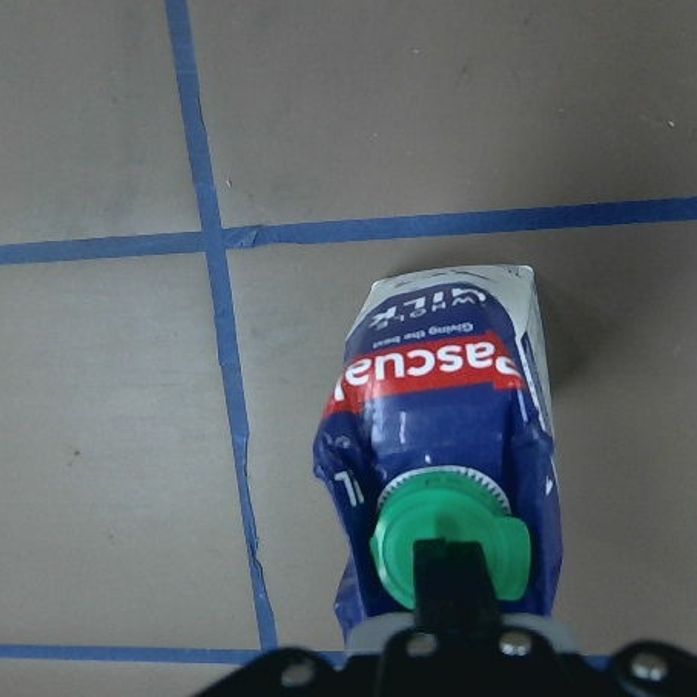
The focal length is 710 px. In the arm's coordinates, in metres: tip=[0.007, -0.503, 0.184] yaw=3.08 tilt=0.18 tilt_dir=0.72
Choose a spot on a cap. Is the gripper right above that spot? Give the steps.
Cap: pixel (447, 536)
Going straight down, the gripper lands at: (471, 363)
Gap right in the picture: about 0.000 m
Gap up in the picture: about 0.015 m (as if seen from straight overhead; perspective puts the point's pixel below the landing spot)
Picture right, in the arm's axes = (cos(yaw), sin(yaw)) = (cos(3.08), sin(3.08)) = (-0.998, 0.062)
Picture up, in the arm's axes = (-sin(yaw), cos(yaw)) = (-0.062, -0.998)
Move = gap right * picture right + gap up * picture up = 0.000 * (-0.998, 0.062) + 0.015 * (-0.062, -0.998) = (-0.001, -0.015) m
Goal = tip + move = (0.007, -0.503) + (-0.001, -0.015) = (0.006, -0.518) m
Distance to move = sqrt((-0.001)^2 + (-0.015)^2) = 0.015 m
Lined up (within 0.02 m)? 0.015 < 0.02, so yes
